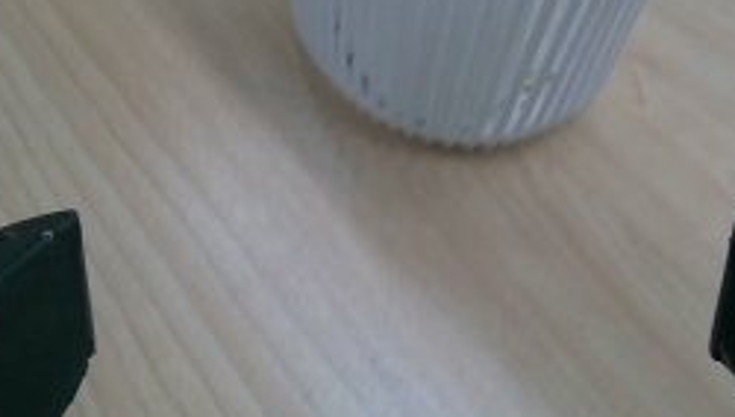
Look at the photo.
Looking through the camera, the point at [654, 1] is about 27.2 centimetres away.
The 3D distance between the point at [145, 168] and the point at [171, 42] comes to 6.2 centimetres.
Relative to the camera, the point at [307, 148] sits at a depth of 21.8 centimetres.
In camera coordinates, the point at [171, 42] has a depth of 24.4 centimetres.
